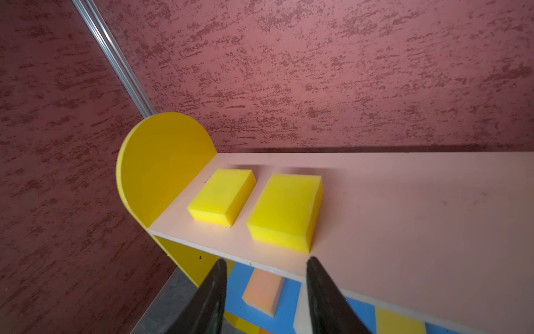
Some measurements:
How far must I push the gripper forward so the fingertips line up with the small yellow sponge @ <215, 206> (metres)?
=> 0.143
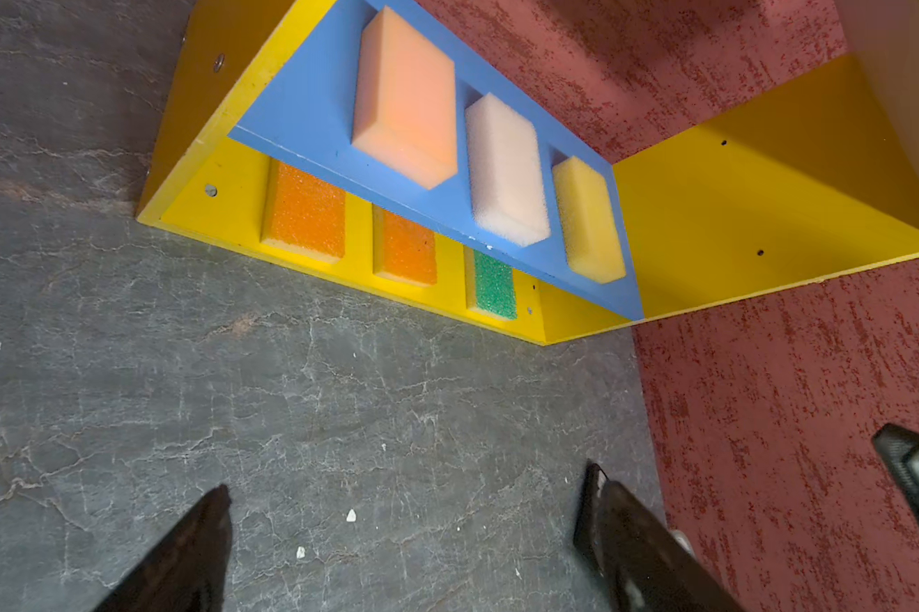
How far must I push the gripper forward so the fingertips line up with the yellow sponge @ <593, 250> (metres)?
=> 0.335
